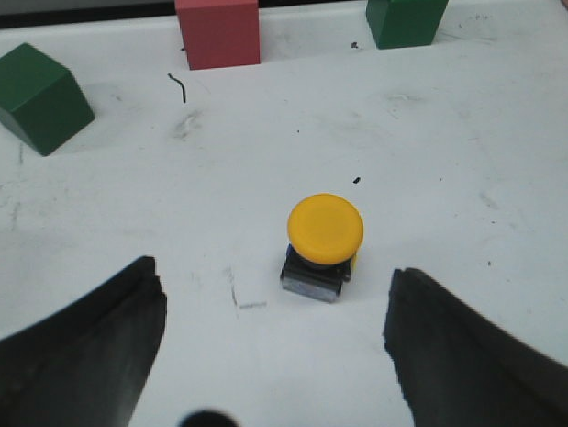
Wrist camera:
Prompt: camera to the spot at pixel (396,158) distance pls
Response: Approx. 12.9 in

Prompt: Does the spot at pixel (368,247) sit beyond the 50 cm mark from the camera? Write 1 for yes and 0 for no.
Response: 0

